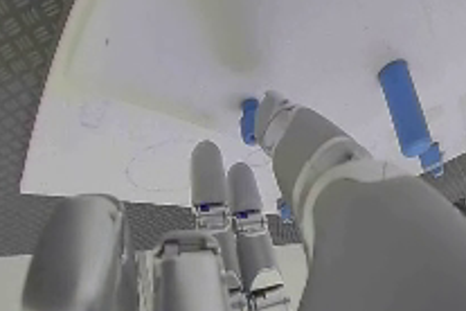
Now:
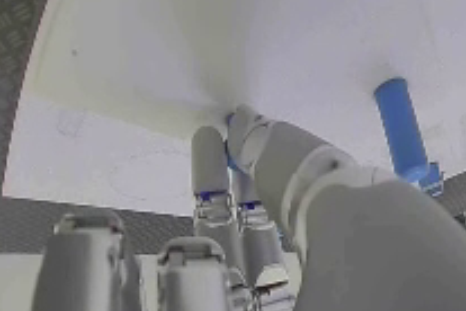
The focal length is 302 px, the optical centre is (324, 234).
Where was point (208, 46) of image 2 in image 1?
[229, 34]
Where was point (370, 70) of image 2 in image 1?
[374, 54]
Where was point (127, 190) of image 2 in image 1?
[143, 181]
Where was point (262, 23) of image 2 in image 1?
[278, 13]
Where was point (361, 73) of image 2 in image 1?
[366, 57]
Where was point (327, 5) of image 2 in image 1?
out of view
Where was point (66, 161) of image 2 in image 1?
[86, 154]
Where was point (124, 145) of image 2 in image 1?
[144, 135]
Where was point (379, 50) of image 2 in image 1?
[382, 35]
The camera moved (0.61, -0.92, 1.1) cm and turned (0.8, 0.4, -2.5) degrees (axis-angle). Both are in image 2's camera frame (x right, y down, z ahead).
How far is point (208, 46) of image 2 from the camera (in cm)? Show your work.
Same point in image 1: (229, 34)
Lens distortion: too large to triangulate
Estimated depth ≈ 9.4 cm
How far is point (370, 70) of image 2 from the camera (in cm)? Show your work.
Same point in image 1: (374, 54)
Lens distortion: too large to triangulate
Estimated depth ≈ 13.3 cm
